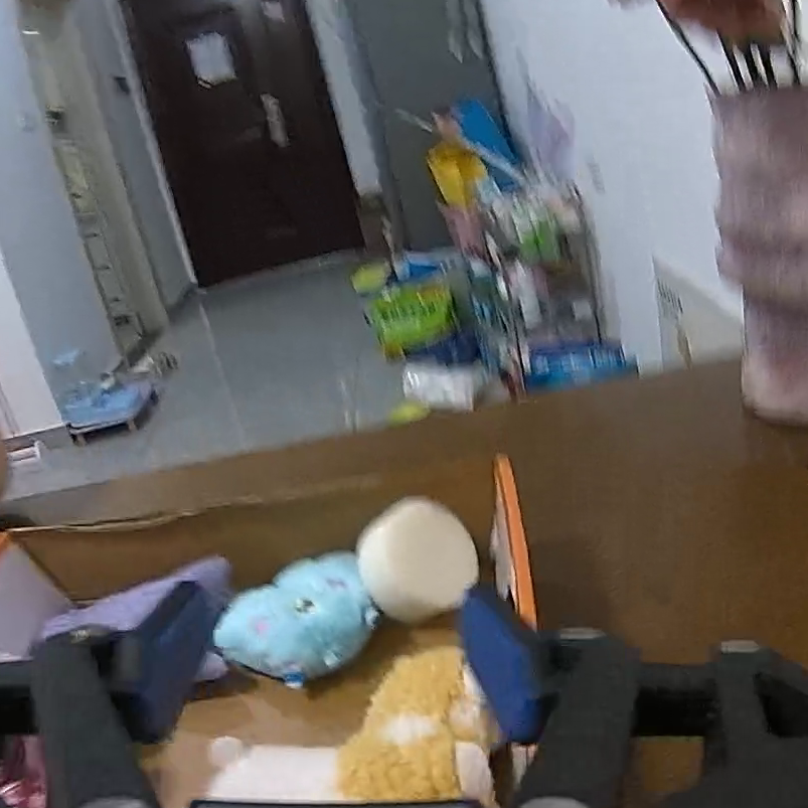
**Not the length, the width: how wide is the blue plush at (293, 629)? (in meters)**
0.081 meters

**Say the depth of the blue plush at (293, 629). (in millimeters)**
367 millimeters

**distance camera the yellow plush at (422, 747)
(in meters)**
0.252 meters

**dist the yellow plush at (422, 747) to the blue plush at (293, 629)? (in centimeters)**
12.8 centimeters

